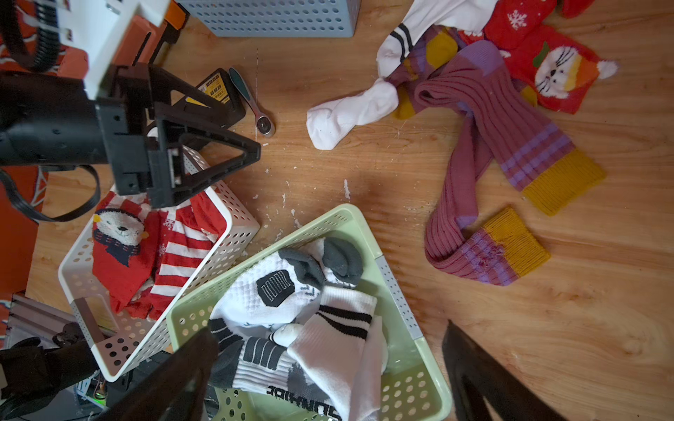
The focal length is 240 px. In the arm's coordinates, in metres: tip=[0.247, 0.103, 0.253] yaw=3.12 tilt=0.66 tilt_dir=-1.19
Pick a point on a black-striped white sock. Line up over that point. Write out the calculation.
Black-striped white sock: at (326, 348)
Where the gripper would land: (381, 270)
Offset right in the picture: about -0.051 m
Offset up in the picture: about -0.068 m
Picture right, in the arm's axes = (cos(yaw), sin(yaw)) = (cos(3.12), sin(3.12)) = (-1.000, 0.022)
Picture up, in the arm's axes = (-sin(yaw), cos(yaw)) = (-0.022, -1.000)
Move = offset right * picture right + offset up * picture up = -0.051 * (-1.000, 0.022) + (-0.068) * (-0.022, -1.000) = (0.052, 0.067) m
Goal = tip + move = (0.247, 0.103) + (0.052, 0.067) = (0.299, 0.170) m
Distance to move = sqrt(0.052^2 + 0.067^2) = 0.085 m
Already lined up (within 0.02 m)? 0.085 >= 0.02, so no
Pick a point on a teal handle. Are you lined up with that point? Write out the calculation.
Teal handle: at (235, 76)
Where the gripper would land: (381, 270)
Offset right in the picture: about -0.246 m
Offset up in the picture: about 0.303 m
Picture right, in the arm's axes = (cos(yaw), sin(yaw)) = (cos(3.12), sin(3.12)) = (-1.000, 0.022)
Picture up, in the arm's axes = (-sin(yaw), cos(yaw)) = (-0.022, -1.000)
Move = offset right * picture right + offset up * picture up = -0.246 * (-1.000, 0.022) + 0.303 * (-0.022, -1.000) = (0.239, -0.308) m
Goal = tip + move = (0.247, 0.103) + (0.239, -0.308) = (0.486, -0.205) m
Distance to move = sqrt(0.239^2 + (-0.308)^2) = 0.390 m
Lined up (within 0.02 m)? 0.390 >= 0.02, so no
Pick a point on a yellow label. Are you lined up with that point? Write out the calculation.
Yellow label: at (214, 88)
Where the gripper would land: (381, 270)
Offset right in the picture: about -0.274 m
Offset up in the picture: about 0.276 m
Picture right, in the arm's axes = (cos(yaw), sin(yaw)) = (cos(3.12), sin(3.12)) = (-1.000, 0.022)
Picture up, in the arm's axes = (-sin(yaw), cos(yaw)) = (-0.022, -1.000)
Move = offset right * picture right + offset up * picture up = -0.274 * (-1.000, 0.022) + 0.276 * (-0.022, -1.000) = (0.268, -0.282) m
Goal = tip + move = (0.247, 0.103) + (0.268, -0.282) = (0.515, -0.179) m
Distance to move = sqrt(0.268^2 + (-0.282)^2) = 0.389 m
Lined up (within 0.02 m)? 0.389 >= 0.02, so no
